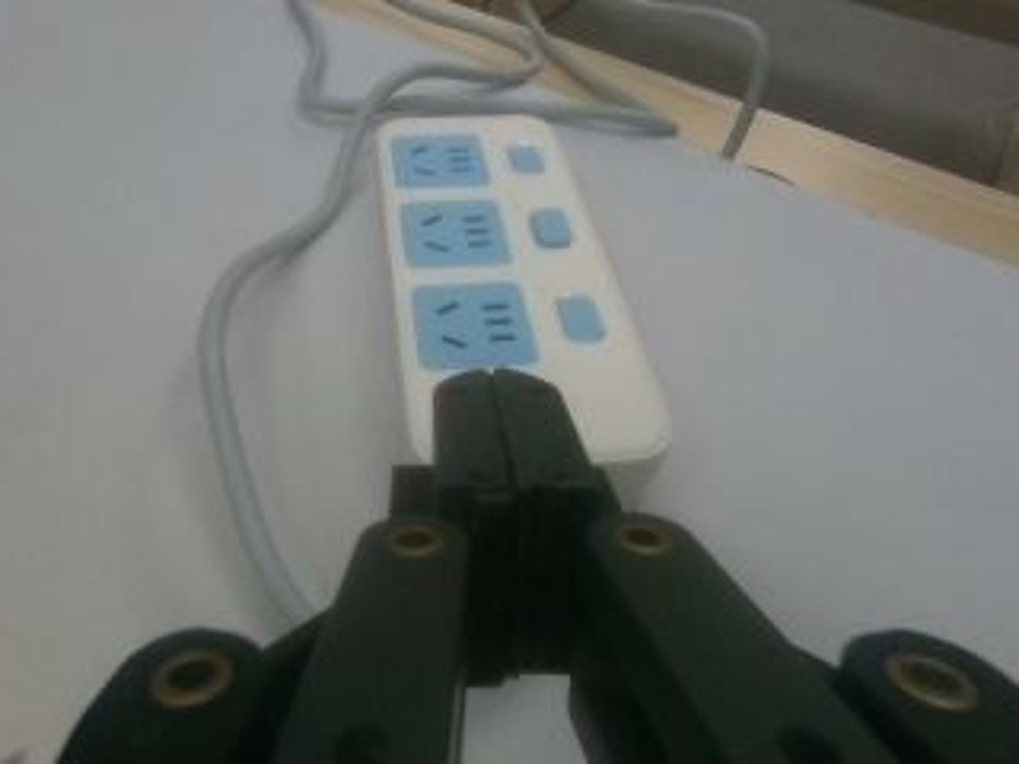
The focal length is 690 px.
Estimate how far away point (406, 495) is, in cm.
9.0
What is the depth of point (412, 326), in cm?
20.5
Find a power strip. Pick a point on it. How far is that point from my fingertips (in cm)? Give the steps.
Where the fingertips would meet: pixel (483, 422), depth ≈ 11.2 cm
Power strip: pixel (507, 294), depth ≈ 21.3 cm
Forward = object depth - fingertip depth = 21.3 - 11.2 = 10.1 cm
Right of the fingertips ≈ 1.6 cm
Down from the fingertips ≈ -3.3 cm
Straight-line distance = √(forward² + right² + down²) = √(10.1² + 1.6² + (-3.3)²) = 10.7 cm
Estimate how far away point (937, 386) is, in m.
0.24
